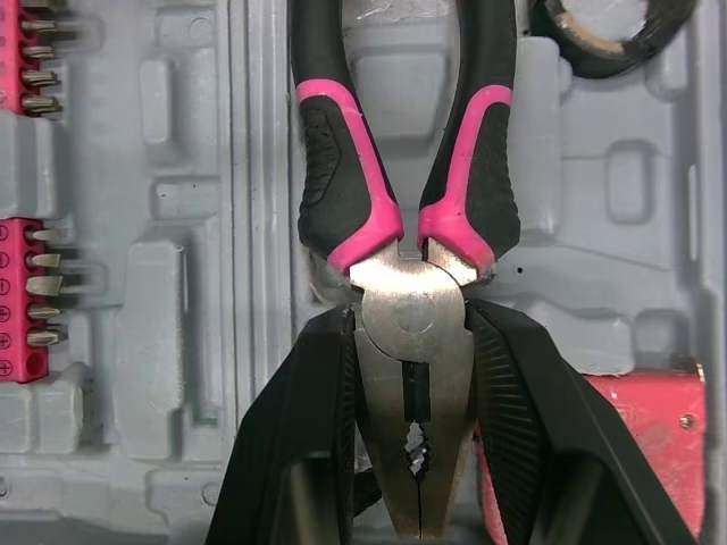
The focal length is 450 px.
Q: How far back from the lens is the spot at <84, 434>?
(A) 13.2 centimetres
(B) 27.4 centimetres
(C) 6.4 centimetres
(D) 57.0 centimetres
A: (A) 13.2 centimetres
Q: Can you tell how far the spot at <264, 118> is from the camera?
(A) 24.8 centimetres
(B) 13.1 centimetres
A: (B) 13.1 centimetres
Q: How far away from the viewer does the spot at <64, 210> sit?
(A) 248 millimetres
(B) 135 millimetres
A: (B) 135 millimetres
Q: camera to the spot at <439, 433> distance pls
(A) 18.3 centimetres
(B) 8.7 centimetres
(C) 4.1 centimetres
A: (B) 8.7 centimetres
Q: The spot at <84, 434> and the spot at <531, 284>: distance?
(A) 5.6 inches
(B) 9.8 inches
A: (A) 5.6 inches
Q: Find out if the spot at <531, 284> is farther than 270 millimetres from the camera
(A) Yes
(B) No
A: (B) No
